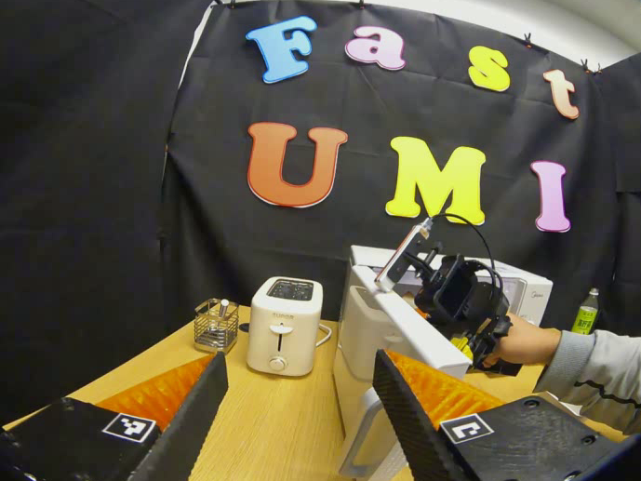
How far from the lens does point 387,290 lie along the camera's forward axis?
33.7 centimetres

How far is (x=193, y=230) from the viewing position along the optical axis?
32.92 inches

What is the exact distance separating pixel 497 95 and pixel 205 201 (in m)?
1.098

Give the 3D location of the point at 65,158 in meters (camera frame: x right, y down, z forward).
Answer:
(-0.605, -0.215, 0.488)

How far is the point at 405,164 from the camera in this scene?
86.1 centimetres

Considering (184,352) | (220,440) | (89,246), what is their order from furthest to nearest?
(89,246)
(184,352)
(220,440)

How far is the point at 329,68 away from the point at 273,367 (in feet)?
3.247

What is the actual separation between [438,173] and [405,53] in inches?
20.70

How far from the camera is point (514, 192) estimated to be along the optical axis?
829mm

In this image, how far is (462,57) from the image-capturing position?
2.704 ft

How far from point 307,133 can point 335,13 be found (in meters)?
0.622

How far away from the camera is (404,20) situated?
82.1 cm

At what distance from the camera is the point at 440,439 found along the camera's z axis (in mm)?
66

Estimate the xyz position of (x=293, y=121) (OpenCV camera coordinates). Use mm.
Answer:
(-82, -419, 855)

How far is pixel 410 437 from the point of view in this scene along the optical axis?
0.083 meters

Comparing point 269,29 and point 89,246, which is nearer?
point 89,246

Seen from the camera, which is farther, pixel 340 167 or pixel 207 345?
pixel 340 167

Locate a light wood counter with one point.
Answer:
(276, 466)
